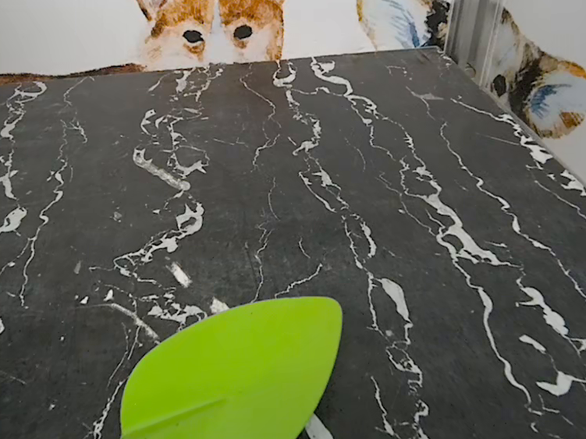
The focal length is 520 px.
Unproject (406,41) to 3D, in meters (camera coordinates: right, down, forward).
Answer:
(0.115, -0.169, 0.524)

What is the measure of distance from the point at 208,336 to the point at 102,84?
0.285 meters

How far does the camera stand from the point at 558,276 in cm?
28.1

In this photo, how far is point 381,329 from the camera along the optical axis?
255mm

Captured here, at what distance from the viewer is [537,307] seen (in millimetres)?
266

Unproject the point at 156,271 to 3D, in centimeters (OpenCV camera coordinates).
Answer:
(-7.4, 2.5, 28.2)

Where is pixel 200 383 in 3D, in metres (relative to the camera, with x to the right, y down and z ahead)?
(-0.040, 0.064, 0.226)

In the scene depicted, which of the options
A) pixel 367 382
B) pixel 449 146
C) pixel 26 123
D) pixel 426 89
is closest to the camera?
pixel 367 382

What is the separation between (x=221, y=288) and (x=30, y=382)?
94 millimetres

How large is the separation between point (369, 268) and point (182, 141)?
0.558 feet

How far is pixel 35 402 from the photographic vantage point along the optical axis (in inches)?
8.88

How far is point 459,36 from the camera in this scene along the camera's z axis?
1.707 ft

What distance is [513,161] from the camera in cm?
35.5

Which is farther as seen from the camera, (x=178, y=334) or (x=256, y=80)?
(x=256, y=80)

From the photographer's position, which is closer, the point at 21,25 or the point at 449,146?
the point at 449,146

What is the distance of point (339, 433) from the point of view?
217 millimetres

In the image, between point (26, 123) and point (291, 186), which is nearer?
point (291, 186)

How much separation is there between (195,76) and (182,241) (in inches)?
7.95

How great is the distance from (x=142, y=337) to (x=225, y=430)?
6.5cm

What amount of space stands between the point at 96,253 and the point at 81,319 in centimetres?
4.3

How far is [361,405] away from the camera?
22.6 cm

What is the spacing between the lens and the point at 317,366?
0.773ft

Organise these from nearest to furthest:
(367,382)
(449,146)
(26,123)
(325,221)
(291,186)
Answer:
(367,382) < (325,221) < (291,186) < (449,146) < (26,123)
